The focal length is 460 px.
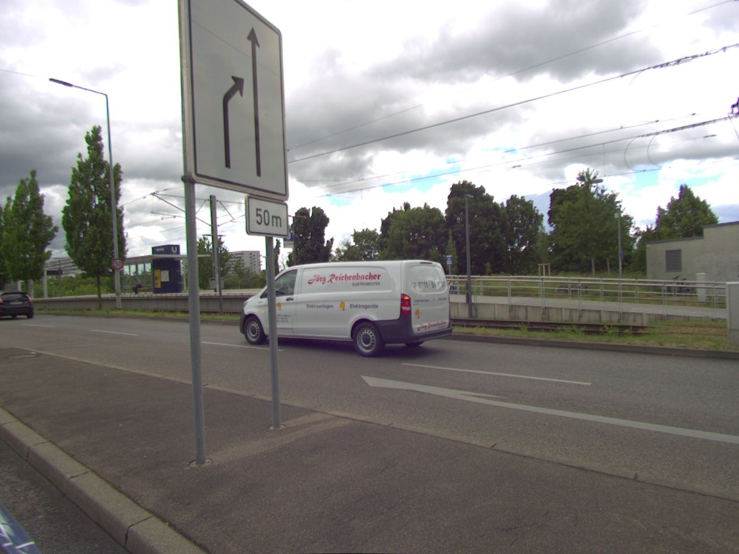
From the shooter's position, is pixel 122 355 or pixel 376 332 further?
pixel 122 355

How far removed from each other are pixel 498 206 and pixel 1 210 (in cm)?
4236

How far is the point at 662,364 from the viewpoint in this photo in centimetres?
770

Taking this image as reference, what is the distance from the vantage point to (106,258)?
82.3 ft

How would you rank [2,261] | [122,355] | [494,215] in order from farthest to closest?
[494,215] → [2,261] → [122,355]

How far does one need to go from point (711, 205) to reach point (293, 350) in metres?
44.3

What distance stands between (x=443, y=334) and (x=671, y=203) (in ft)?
144

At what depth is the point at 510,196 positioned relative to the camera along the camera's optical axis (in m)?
48.4

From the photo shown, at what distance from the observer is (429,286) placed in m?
8.13

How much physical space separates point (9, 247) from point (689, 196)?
5446cm

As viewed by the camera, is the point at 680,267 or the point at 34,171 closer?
the point at 680,267

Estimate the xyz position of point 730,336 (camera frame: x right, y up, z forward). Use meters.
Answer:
(8.26, -1.33, 10.86)

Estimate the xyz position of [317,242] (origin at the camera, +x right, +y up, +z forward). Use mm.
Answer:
(-6583, 4220, 57610)

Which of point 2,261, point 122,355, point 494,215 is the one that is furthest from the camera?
point 494,215

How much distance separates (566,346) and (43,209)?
36.8 meters

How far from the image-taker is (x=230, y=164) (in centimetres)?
366

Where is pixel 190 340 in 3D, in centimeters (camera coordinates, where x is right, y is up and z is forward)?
(-490, -167, 1243)

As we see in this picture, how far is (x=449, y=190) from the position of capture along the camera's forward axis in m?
46.0

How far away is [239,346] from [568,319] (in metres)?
11.1

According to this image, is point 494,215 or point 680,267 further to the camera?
point 494,215

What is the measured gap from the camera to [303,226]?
189 feet

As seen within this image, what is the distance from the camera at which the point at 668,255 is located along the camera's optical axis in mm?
29641

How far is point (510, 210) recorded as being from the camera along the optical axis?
46.0 meters
